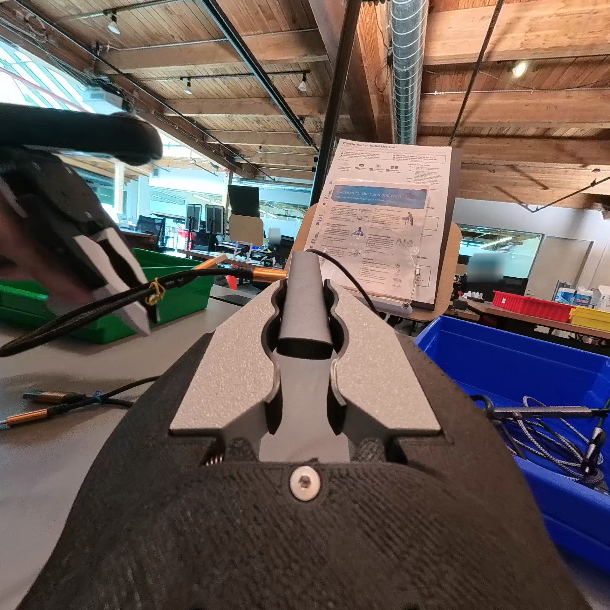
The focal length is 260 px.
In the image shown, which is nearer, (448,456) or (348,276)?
(448,456)

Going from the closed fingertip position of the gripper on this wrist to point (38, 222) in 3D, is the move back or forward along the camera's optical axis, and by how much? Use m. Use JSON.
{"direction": "forward", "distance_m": 0.024}

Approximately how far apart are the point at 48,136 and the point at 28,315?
260 mm

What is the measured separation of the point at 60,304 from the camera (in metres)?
0.219

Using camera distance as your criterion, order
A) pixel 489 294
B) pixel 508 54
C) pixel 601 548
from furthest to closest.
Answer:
pixel 508 54, pixel 489 294, pixel 601 548

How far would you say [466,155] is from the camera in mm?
4665

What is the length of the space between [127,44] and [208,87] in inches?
48.17

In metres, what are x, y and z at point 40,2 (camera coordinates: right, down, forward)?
(-3.521, -4.024, 3.403)

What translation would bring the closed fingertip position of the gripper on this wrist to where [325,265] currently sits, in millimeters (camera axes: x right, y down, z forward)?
(45, -71, 399)

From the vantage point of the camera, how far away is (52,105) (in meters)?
4.273

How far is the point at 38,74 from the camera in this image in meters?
4.143

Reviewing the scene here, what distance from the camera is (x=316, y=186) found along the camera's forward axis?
0.965m

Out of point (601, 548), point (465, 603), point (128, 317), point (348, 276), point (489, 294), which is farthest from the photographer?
point (489, 294)

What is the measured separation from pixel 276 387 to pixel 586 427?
1.524 feet

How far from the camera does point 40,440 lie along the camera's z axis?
0.182 meters

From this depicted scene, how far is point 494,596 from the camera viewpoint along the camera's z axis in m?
0.038

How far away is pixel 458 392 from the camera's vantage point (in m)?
0.072

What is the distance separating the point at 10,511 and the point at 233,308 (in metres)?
0.505

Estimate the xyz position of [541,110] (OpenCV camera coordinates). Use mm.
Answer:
(3051, -2518, 3306)

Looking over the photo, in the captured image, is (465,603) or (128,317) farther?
(128,317)

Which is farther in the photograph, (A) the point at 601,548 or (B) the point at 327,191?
(B) the point at 327,191

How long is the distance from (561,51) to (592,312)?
2613 mm

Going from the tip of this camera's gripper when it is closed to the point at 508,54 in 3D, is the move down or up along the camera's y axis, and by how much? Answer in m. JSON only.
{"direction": "up", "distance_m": 2.402}

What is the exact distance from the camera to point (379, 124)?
12.354 ft

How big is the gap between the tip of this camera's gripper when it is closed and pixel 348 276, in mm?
281

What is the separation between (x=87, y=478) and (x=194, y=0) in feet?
15.560

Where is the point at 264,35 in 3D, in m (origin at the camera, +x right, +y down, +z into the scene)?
(-0.514, -3.392, 3.220)
